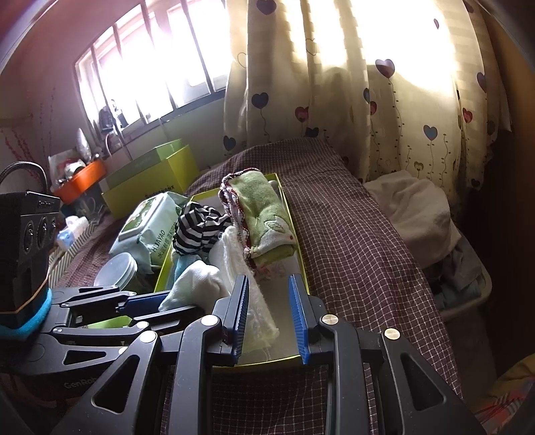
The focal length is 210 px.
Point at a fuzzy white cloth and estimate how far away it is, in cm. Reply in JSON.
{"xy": [225, 256], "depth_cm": 16.6}
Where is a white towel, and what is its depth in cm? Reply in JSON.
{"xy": [417, 207], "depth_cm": 40.7}
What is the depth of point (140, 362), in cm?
4.9
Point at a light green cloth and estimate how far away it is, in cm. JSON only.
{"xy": [266, 216], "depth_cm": 19.2}
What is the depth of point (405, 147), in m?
0.537
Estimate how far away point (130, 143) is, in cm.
60.8
